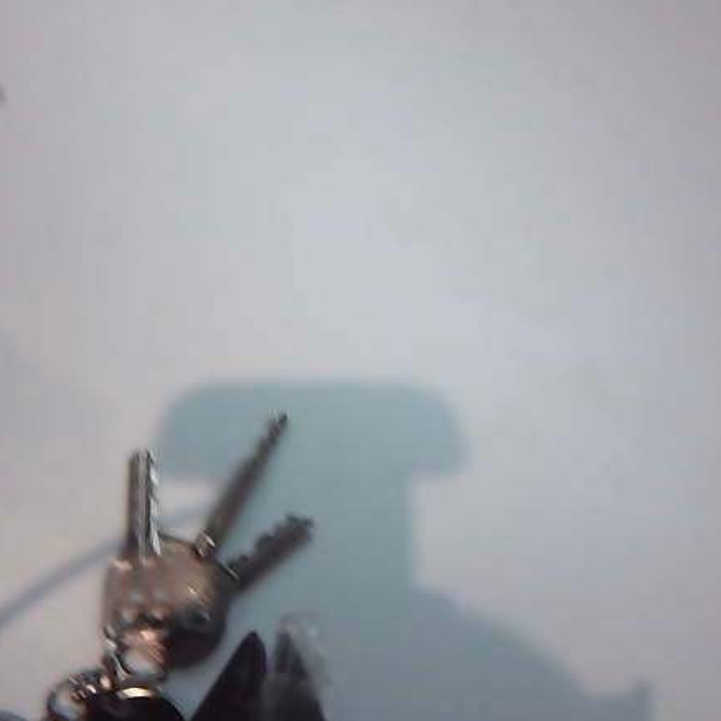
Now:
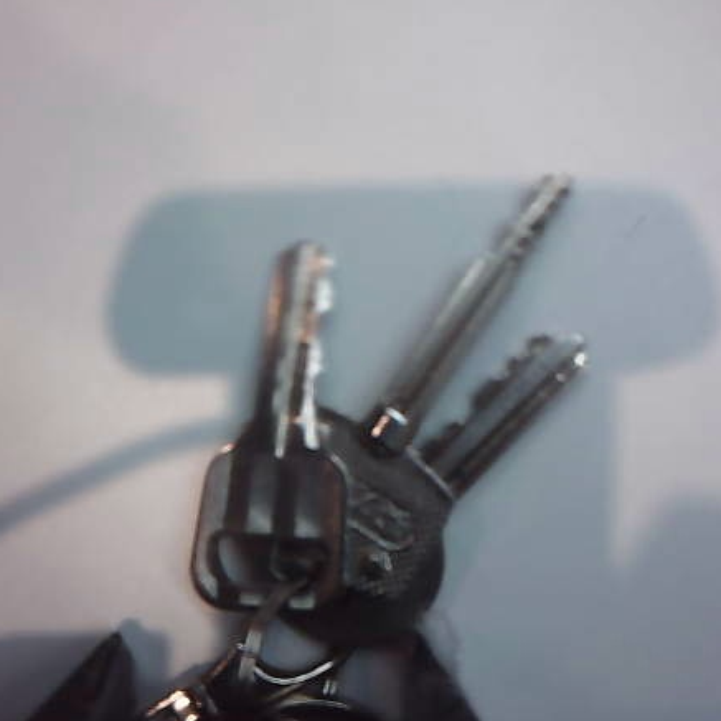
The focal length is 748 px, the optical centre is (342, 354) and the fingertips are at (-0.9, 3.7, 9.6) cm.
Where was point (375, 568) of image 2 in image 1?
[200, 618]
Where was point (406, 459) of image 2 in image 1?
[217, 562]
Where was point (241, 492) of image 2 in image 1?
[125, 583]
